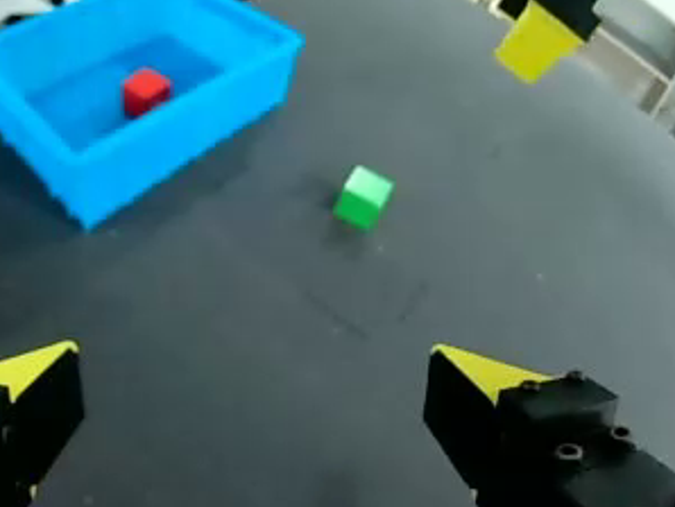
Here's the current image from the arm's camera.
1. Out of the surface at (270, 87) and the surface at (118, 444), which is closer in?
the surface at (118, 444)
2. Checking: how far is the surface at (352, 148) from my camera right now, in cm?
~41.1 centimetres
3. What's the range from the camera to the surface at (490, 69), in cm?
~59.1 centimetres
